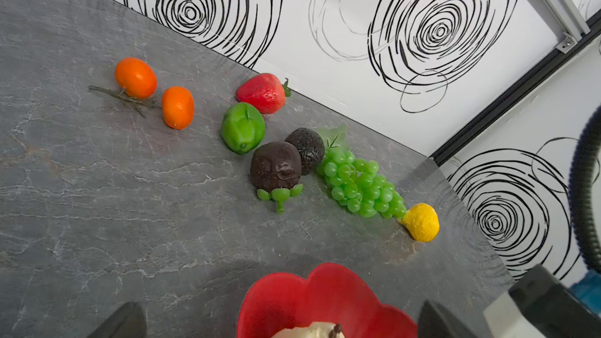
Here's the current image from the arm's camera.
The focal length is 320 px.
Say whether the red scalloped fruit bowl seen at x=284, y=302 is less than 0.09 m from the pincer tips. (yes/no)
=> no
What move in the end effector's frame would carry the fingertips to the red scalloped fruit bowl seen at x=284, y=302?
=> 0.003 m to the right / 0.137 m down / 0.108 m forward
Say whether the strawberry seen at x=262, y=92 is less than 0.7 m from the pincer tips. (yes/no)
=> yes
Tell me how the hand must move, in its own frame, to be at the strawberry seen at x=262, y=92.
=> 0.025 m to the left / 0.075 m down / 0.385 m forward
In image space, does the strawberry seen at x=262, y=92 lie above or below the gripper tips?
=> above
